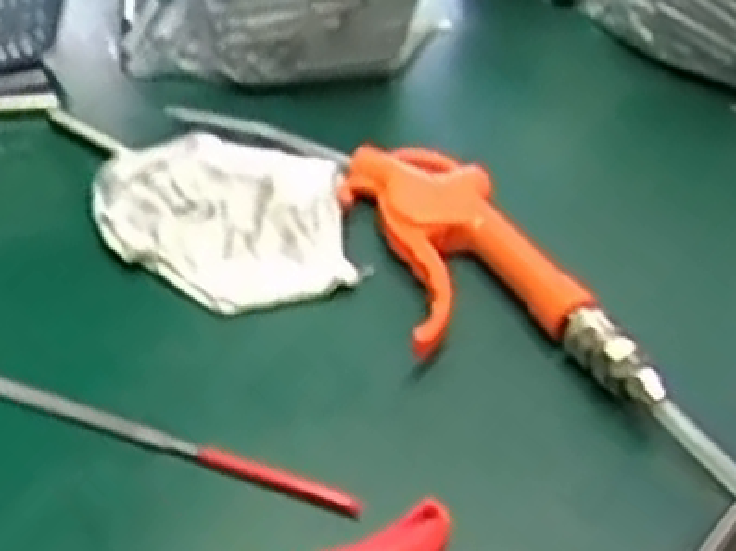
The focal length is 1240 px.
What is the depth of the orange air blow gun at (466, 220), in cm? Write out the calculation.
Edges: (420, 147), (644, 405)
Real size ~ 14.6 cm
Size in pixels = sqrt((644 - 420)**2 + (405 - 147)**2) = 342 px
Depth = focal length * real size / size in pixels = 1240 * 14.6 / 342 = 52.9 cm
